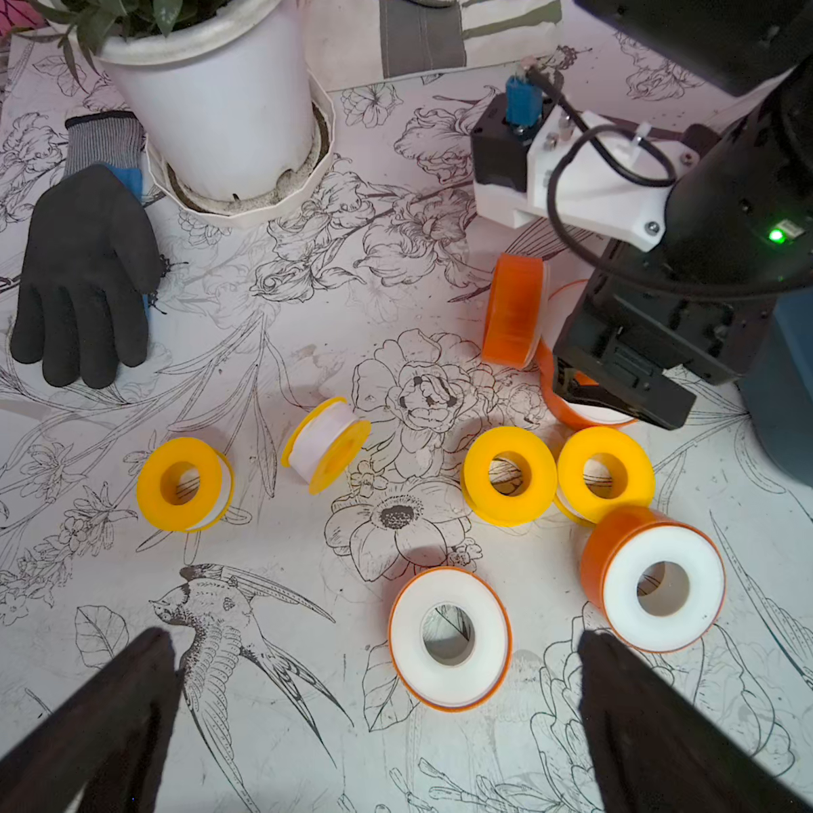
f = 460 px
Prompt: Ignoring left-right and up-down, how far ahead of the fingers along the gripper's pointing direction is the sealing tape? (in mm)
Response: Roughly 177 mm.

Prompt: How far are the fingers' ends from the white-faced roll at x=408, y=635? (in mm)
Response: Roughly 193 mm.

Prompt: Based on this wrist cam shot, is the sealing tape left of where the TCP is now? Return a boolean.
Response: False

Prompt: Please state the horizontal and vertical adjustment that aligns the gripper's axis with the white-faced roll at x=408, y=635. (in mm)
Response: Right 17 mm, down 151 mm.

